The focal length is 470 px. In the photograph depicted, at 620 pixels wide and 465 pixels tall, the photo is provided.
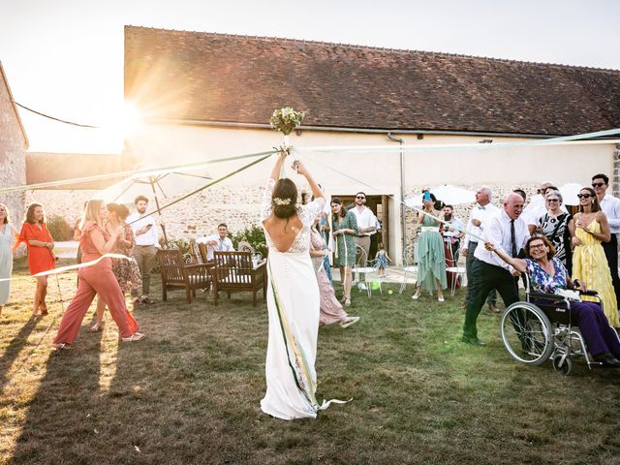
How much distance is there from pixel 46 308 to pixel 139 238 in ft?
6.43

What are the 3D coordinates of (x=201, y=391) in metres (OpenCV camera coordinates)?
(-1.05, 1.53, 4.49)

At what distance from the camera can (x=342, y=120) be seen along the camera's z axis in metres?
14.7

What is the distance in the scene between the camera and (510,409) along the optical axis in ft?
13.2

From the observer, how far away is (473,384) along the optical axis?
4602mm

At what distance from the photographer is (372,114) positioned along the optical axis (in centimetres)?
1528

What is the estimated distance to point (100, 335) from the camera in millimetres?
6586

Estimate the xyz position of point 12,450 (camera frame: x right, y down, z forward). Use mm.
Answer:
(-2185, 1602, 3428)

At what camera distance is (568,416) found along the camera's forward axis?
3844 mm

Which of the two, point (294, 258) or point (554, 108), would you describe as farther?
point (554, 108)

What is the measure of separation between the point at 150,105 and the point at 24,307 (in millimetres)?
7525

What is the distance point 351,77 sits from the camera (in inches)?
660

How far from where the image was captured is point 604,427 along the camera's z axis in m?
3.62

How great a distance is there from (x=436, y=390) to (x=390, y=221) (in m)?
11.5

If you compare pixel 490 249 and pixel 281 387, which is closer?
pixel 281 387

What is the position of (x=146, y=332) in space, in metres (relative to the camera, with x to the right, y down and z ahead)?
(-2.37, 1.46, 6.79)

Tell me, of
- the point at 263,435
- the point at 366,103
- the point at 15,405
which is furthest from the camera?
the point at 366,103

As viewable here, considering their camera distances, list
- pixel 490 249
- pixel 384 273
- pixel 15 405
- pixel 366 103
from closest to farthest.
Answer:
pixel 15 405, pixel 490 249, pixel 384 273, pixel 366 103

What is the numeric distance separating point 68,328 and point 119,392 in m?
1.78

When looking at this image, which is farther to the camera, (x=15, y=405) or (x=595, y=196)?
(x=595, y=196)

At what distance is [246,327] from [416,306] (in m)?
3.20

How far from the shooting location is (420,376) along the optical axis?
4.84m

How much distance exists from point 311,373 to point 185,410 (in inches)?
45.4
